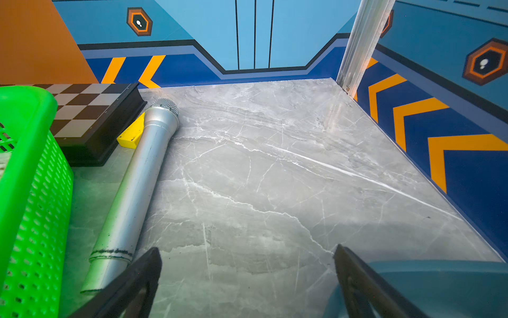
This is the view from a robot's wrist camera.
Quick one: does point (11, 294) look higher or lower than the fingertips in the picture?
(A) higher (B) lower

(B)

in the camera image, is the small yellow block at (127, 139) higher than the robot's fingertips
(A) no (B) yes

(B)

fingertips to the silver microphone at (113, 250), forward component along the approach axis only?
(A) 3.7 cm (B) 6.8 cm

(A)

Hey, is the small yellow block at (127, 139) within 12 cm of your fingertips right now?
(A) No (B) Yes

(A)

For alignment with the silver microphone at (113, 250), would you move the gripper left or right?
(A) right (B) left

(B)

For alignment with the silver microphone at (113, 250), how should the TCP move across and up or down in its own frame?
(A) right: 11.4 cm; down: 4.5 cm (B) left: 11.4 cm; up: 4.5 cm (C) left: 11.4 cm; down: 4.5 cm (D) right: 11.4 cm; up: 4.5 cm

(C)

